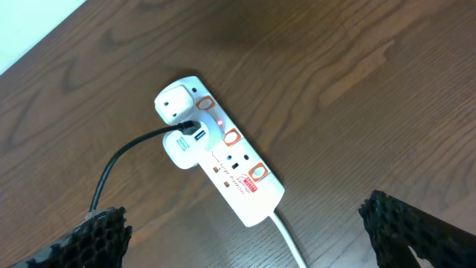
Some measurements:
- tool tip to the socket at pixel (223,155) along axis: 19.0 cm
- the socket at pixel (223,155) sideways correction: Left: 1.7 cm
- jaw tip to the plug at pixel (182,145) distance: 19.3 cm
